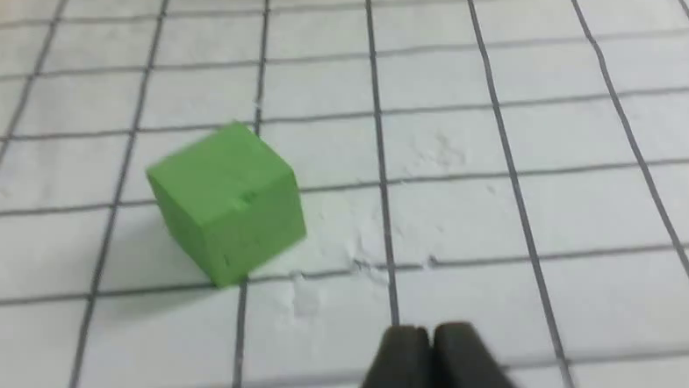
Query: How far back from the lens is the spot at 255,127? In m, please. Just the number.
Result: 0.297
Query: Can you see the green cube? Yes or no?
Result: yes
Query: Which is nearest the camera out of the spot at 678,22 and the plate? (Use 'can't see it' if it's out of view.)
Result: can't see it
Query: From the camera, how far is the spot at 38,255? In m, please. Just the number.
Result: 0.261
